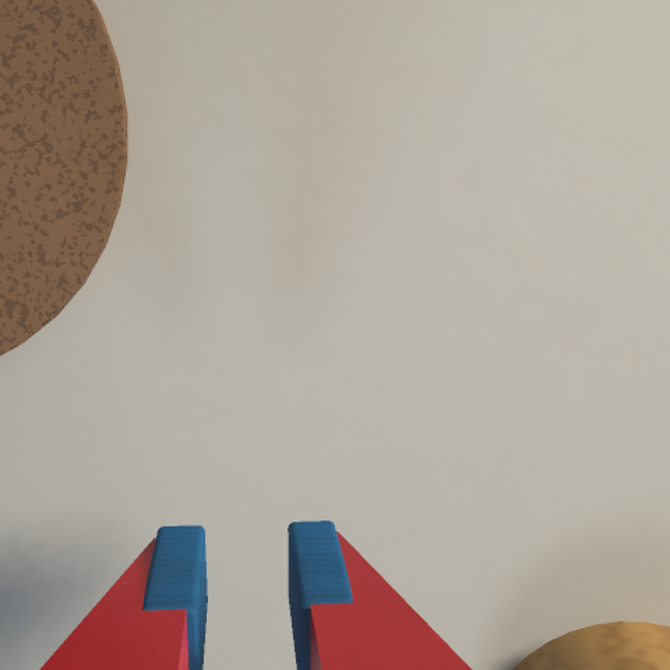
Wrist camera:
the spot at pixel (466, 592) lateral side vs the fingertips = right
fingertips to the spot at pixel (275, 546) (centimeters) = 4.0
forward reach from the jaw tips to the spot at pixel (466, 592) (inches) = 1.3
